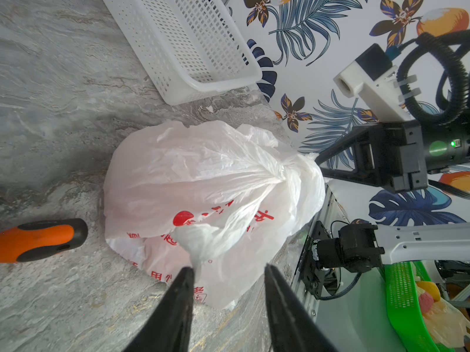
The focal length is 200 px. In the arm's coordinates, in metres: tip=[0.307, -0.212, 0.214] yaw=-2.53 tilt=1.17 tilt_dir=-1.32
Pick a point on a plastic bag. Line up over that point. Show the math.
Plastic bag: pixel (210, 191)
Going straight down, the gripper lands at: (117, 291)
Offset right in the picture ≈ 0.010 m
Offset up in the picture ≈ 0.060 m
Picture right, in the arm's axes = (cos(yaw), sin(yaw)) = (cos(-2.53), sin(-2.53)) = (-0.819, -0.574)
Picture up, in the arm's axes = (-sin(yaw), cos(yaw)) = (0.574, -0.819)
Move = offset right × picture right + offset up × picture up = 0.010 × (-0.819, -0.574) + 0.060 × (0.574, -0.819) = (0.026, -0.055) m
Target = tip + move = (0.307, -0.212) + (0.026, -0.055) = (0.333, -0.267) m
Distance to move = √(0.026² + (-0.055)²) = 0.061 m
Lined up to begin with (within 0.02 m)? 0.061 ≥ 0.02, so no
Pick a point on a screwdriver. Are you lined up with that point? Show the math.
Screwdriver: pixel (30, 242)
Going straight down, the gripper lands at: (117, 291)
Offset right in the picture ≈ -0.090 m
Offset up in the picture ≈ 0.032 m
Picture right, in the arm's axes = (cos(yaw), sin(yaw)) = (cos(-2.53), sin(-2.53)) = (-0.819, -0.574)
Picture up, in the arm's axes = (-sin(yaw), cos(yaw)) = (0.574, -0.819)
Move = offset right × picture right + offset up × picture up = -0.090 × (-0.819, -0.574) + 0.032 × (0.574, -0.819) = (0.092, 0.025) m
Target = tip + move = (0.307, -0.212) + (0.092, 0.025) = (0.399, -0.187) m
Distance to move = √(0.092² + 0.025²) = 0.095 m
Lined up (within 0.02 m)? 0.095 ≥ 0.02, so no
